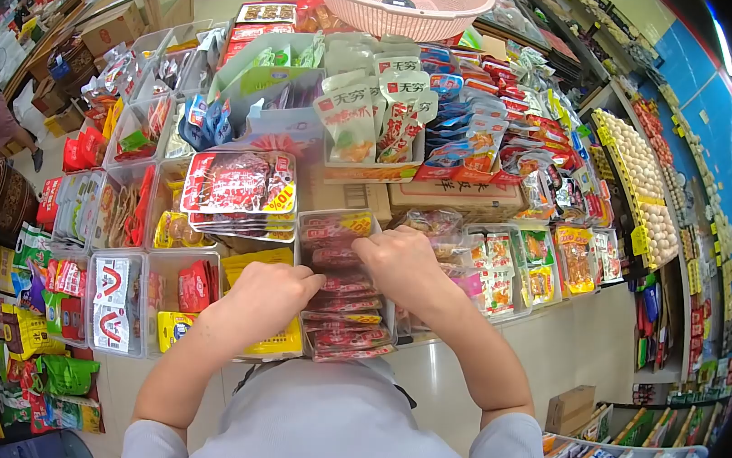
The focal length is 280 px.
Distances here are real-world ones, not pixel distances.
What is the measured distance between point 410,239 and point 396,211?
13.6cm

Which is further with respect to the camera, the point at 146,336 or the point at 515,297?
the point at 515,297

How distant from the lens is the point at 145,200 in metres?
0.400

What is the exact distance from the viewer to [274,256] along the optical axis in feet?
1.394

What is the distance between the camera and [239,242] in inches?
18.62

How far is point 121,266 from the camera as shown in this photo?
0.369 metres

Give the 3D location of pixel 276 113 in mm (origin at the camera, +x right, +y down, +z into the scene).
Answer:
(-105, -140, 305)

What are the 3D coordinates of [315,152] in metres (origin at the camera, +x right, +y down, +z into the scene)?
(-0.076, -0.117, 0.411)

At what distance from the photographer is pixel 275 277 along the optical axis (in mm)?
268

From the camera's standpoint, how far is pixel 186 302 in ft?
1.447

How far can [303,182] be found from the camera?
16.37 inches

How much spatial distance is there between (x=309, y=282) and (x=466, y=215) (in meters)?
0.344

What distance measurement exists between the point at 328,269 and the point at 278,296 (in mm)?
174

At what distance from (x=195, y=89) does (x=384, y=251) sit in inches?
23.44

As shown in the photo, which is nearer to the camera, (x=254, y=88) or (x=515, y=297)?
(x=254, y=88)

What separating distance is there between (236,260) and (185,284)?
0.152m

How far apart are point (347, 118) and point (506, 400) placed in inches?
16.23

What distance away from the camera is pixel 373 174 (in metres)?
0.407

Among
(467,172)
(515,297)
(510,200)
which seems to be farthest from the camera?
(515,297)

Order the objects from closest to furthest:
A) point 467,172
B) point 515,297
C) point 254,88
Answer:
point 254,88, point 467,172, point 515,297

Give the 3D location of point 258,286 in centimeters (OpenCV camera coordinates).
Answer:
(-10.7, 5.7, 26.1)

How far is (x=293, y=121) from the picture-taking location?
322 millimetres

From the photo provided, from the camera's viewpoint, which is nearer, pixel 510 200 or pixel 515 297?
pixel 510 200
